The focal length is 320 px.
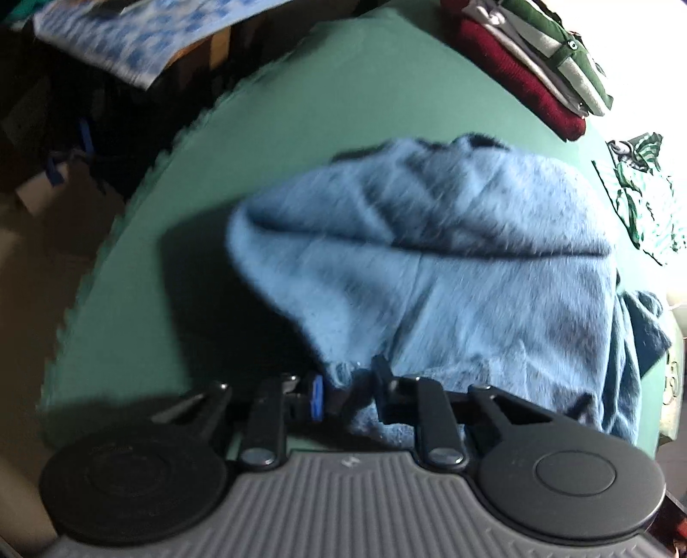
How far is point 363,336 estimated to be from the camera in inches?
6.43

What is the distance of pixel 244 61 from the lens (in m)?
0.470

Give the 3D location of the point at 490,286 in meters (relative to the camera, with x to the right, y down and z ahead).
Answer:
(0.087, 0.002, 0.189)

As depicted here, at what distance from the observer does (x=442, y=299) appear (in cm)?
17.8

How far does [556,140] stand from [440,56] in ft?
0.704

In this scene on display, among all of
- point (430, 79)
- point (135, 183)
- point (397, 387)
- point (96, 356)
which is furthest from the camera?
point (135, 183)

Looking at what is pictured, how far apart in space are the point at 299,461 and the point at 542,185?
23.4 centimetres

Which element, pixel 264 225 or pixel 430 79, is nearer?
pixel 264 225

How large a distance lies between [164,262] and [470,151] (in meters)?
0.202

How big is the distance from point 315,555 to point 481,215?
185 mm

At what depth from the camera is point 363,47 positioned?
0.270 m

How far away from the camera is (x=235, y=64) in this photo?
46.2 cm

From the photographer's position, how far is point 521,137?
0.324 m

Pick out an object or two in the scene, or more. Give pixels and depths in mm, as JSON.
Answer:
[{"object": "blue sweater", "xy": [451, 257], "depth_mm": 180}, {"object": "green worktop", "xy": [265, 141], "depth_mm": 204}]

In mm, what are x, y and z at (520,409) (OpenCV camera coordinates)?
(49, 37, 78)

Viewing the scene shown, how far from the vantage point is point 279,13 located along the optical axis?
0.423 m

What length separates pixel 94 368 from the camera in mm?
130

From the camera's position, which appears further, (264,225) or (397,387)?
(264,225)
